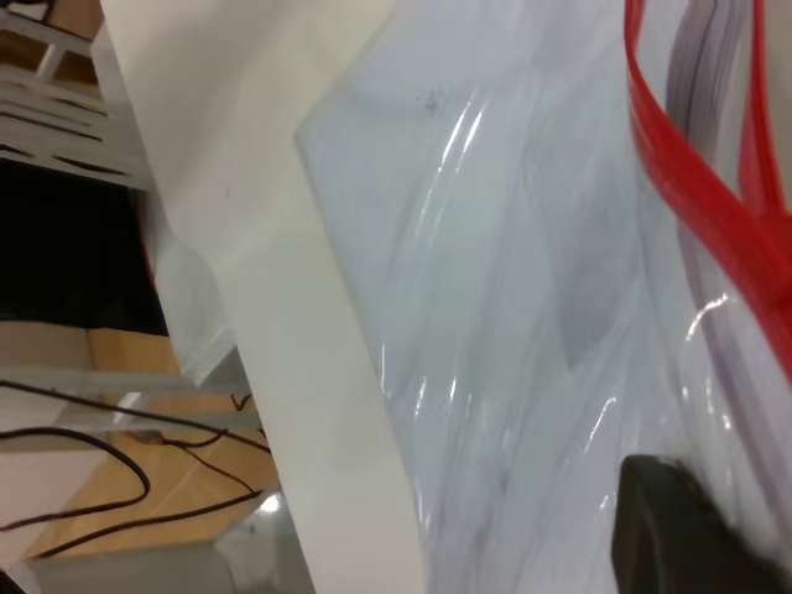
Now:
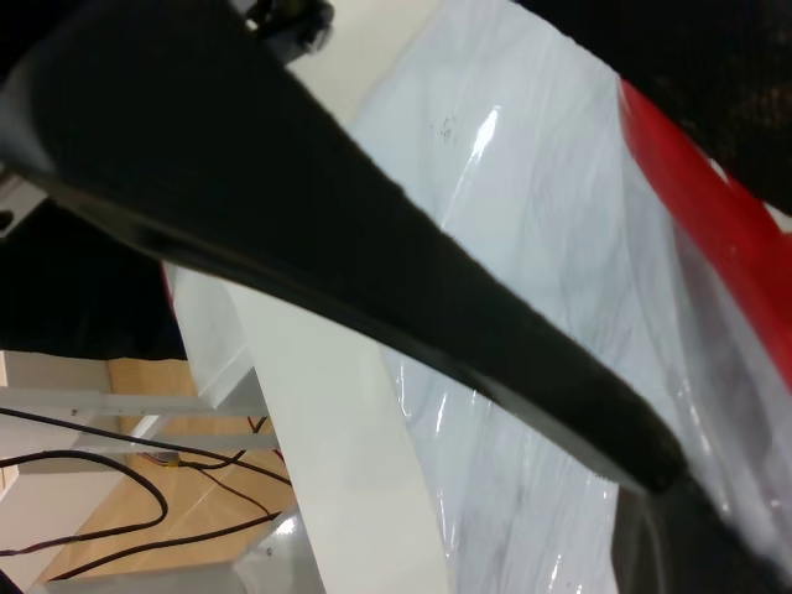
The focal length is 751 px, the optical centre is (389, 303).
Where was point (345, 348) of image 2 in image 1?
[325, 327]
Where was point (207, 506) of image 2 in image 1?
[190, 485]
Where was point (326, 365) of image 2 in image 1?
[305, 345]
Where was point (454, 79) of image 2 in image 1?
[439, 49]
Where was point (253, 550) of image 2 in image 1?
[235, 527]
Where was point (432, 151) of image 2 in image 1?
[416, 124]
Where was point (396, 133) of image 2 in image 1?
[379, 104]
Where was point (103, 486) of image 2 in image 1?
[86, 463]
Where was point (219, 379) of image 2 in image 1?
[202, 357]
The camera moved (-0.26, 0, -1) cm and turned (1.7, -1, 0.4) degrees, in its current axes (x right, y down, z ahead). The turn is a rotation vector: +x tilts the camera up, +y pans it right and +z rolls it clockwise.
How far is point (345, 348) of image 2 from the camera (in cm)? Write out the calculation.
Match in image 1: (325, 327)
Lens distortion: small
With the camera's turn undone = (325, 327) rotated by (-1.7, 1, -0.4) degrees = (338, 350)
Disparity in x = 338 - 345 = -7 px, too small to triangulate
Depth ~ 36.3 cm
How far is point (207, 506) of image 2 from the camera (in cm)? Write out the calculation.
Match in image 1: (190, 485)
Lens distortion: small
With the camera's turn undone = (190, 485) rotated by (-1.7, 1, -0.4) degrees = (204, 509)
Disparity in x = 204 - 207 = -3 px, too small to triangulate
Depth ~ 173.1 cm
